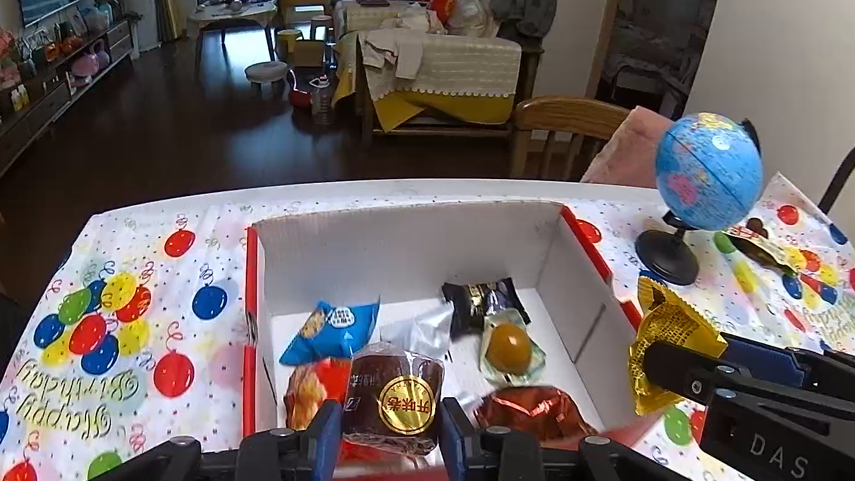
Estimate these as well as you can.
Q1. Tell me the width of the gold sticker in the real world. In cm, please. Format: JSON
A1. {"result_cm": 1.8}

Q2. Given the black packet seen at 482,301 and the dark snack wrapper, return the one closer to the camera. Format: JSON
A2. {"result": "black packet"}

Q3. dist the round yellow sweet seen at 510,350 to the blue packet seen at 334,328? In cm, please. Format: JSON
A3. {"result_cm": 15.1}

Q4. what is distance between the wooden chair seen at 573,126 and the red box seen at 252,359
In cm, please. Format: JSON
A4. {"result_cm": 85.5}

